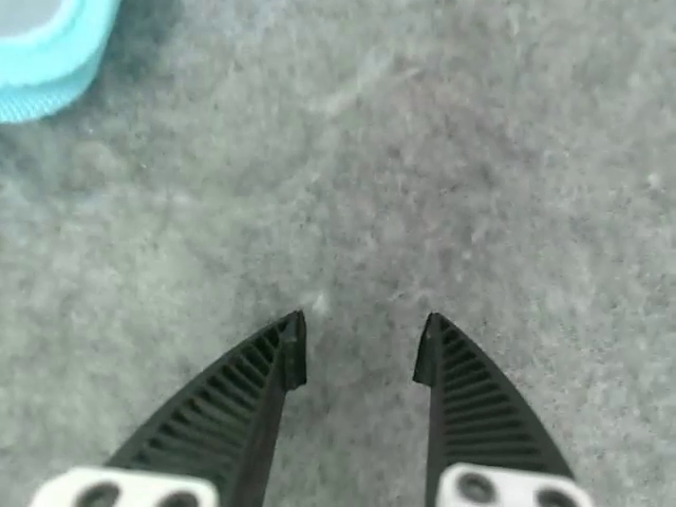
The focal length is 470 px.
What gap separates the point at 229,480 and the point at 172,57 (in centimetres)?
11.2

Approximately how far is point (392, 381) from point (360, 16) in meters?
0.109

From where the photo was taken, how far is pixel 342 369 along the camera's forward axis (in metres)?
0.134

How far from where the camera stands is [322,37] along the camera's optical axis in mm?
141

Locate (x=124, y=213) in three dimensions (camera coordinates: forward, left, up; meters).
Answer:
(0.128, 0.060, 0.011)

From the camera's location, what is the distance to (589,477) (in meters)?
0.142

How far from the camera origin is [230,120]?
0.443 feet

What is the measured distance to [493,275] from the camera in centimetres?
14.3

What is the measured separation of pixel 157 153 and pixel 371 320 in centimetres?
7.5

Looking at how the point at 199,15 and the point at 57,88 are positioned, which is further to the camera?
the point at 199,15

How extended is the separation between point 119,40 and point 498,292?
129 mm

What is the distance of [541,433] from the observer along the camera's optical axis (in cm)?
8.7

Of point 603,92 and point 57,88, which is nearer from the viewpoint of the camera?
point 57,88

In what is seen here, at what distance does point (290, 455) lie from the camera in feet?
0.425

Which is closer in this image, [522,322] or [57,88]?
[57,88]

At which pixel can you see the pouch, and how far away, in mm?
(48, 52), 106 mm

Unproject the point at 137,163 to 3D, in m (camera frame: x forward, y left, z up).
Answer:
(0.130, 0.057, 0.025)

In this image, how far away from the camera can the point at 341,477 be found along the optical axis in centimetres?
13.1
